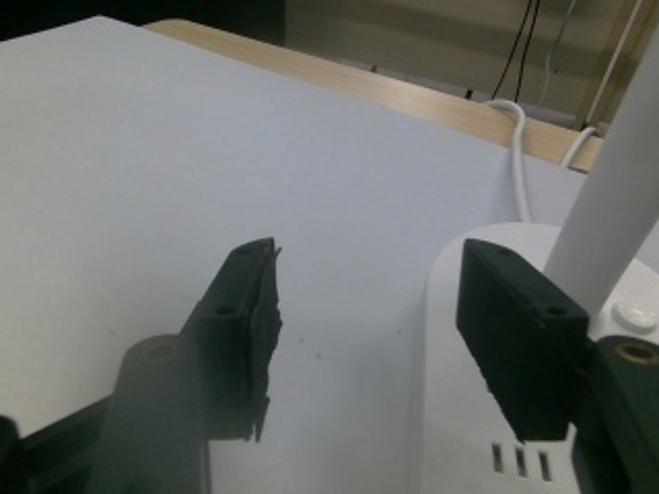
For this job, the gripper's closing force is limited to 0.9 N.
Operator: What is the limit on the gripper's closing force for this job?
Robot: The gripper's closing force is limited to 0.9 N.
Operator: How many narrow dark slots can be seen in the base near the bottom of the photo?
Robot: Three slots
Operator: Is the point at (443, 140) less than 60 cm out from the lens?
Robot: Yes
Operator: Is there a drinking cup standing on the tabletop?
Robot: No, there is no cup on the tabletop.
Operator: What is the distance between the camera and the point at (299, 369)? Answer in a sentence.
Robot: It's about 17.8 cm away.
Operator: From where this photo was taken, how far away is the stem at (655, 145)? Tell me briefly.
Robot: Estimated at 11.0 cm.
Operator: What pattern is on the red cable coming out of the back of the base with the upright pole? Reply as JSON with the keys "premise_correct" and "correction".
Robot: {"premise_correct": false, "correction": "The cable is plain white, not red."}
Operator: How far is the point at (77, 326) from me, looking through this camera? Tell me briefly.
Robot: 19.3 cm from the camera.
